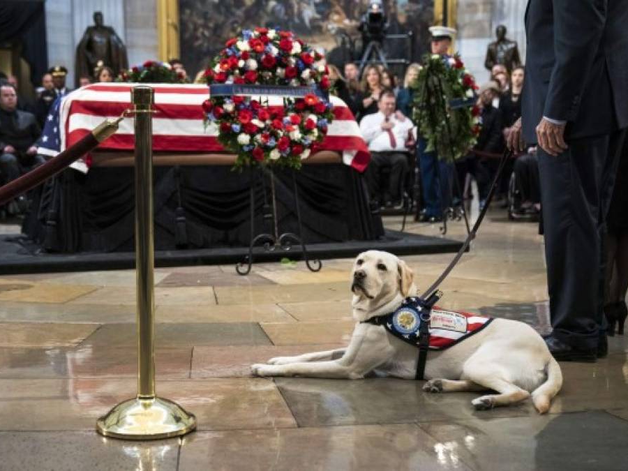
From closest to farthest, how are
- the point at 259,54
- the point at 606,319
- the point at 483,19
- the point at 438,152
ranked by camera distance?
the point at 606,319 < the point at 259,54 < the point at 438,152 < the point at 483,19

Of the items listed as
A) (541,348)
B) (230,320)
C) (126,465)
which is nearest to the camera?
(126,465)

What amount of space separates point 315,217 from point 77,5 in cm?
1543

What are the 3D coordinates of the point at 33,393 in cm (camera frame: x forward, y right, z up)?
(421, -121, -68)

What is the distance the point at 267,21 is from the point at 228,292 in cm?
1866

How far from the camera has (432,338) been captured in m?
4.33

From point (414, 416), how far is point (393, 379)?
60 centimetres

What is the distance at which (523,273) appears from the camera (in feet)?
27.3

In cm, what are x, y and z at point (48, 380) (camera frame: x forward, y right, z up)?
(447, -122, -67)

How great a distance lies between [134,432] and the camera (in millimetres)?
3515

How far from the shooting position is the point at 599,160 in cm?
487

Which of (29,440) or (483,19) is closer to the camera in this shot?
(29,440)

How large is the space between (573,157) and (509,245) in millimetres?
5892

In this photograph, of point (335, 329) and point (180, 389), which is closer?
point (180, 389)

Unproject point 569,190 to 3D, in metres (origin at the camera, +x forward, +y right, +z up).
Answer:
(4.79, 1.25, 0.22)

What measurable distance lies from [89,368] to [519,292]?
3621mm

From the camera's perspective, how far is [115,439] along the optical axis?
350 centimetres

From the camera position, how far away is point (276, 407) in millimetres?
3960

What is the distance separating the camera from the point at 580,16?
15.1 ft

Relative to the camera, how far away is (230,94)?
27.4ft

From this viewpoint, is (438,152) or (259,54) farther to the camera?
(438,152)

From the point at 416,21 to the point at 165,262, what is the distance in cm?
1797

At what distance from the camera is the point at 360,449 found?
340 centimetres
